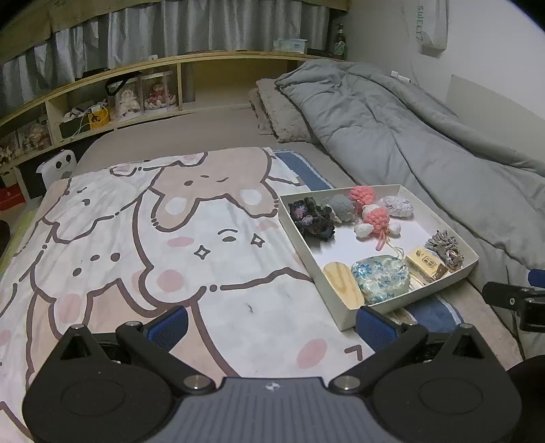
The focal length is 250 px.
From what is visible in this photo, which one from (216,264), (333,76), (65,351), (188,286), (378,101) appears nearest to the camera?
(65,351)

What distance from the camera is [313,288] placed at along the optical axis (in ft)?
1.201

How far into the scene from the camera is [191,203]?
517 millimetres

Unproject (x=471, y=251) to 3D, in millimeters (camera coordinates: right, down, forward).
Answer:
(378, 5, 373)

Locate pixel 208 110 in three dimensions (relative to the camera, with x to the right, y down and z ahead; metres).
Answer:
(-0.306, -0.663, 1.063)

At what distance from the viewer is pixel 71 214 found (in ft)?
1.513

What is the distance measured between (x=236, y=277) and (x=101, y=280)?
22.8 cm

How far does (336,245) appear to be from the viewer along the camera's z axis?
439mm

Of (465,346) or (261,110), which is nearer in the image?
(465,346)

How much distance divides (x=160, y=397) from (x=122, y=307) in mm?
327

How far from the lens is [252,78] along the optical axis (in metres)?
1.225

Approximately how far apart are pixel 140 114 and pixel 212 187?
86.3cm

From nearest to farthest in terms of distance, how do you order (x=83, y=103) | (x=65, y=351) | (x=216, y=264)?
(x=65, y=351) → (x=216, y=264) → (x=83, y=103)

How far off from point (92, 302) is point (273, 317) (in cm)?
27.6

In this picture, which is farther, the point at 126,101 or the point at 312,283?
the point at 126,101

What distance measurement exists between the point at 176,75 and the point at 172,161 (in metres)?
0.641

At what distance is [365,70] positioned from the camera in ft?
2.725

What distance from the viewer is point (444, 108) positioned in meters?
0.732

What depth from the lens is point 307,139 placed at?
880 mm

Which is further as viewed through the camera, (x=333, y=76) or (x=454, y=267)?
(x=333, y=76)

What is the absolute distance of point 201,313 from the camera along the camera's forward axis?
327 mm

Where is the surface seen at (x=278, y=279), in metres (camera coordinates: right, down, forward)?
(0.009, 0.046, 0.380)

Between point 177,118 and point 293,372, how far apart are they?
1131 mm
